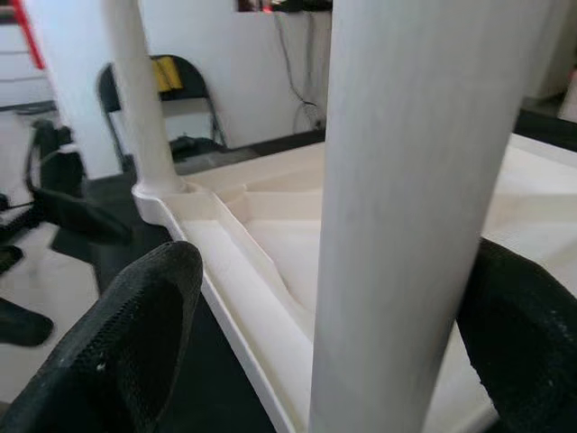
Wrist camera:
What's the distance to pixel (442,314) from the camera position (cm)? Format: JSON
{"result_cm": 7.4}
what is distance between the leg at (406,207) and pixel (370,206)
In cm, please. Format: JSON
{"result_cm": 0.6}
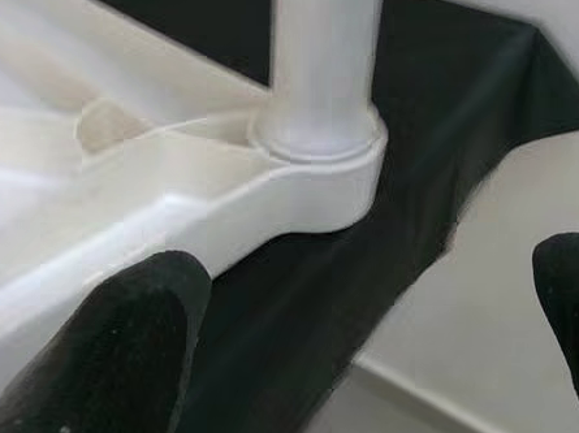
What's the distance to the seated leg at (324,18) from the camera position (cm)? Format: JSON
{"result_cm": 19.1}
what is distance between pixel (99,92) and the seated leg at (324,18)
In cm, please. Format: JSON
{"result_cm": 15.0}
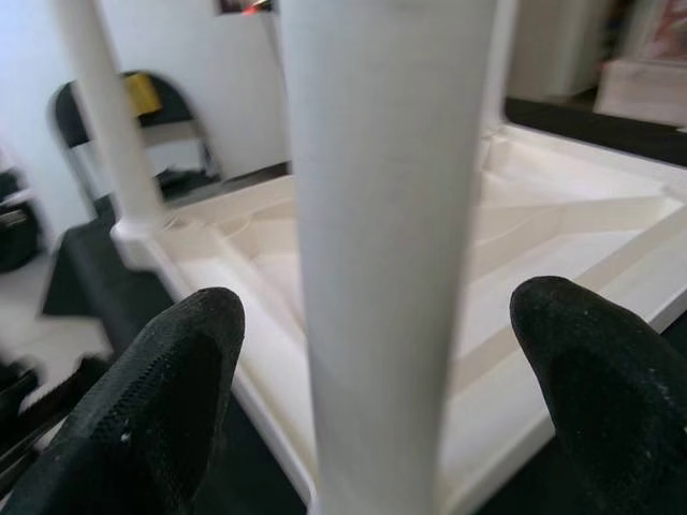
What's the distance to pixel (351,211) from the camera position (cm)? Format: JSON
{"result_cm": 7.9}
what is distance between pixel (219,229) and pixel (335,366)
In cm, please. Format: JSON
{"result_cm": 31.3}
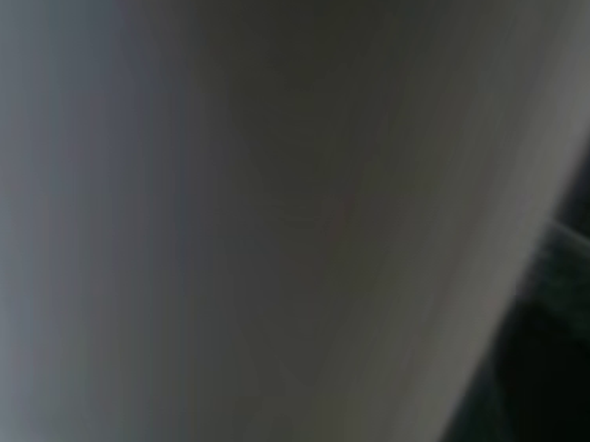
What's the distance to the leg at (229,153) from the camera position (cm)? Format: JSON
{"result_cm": 5.2}
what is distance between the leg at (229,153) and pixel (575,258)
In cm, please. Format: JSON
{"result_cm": 4.3}
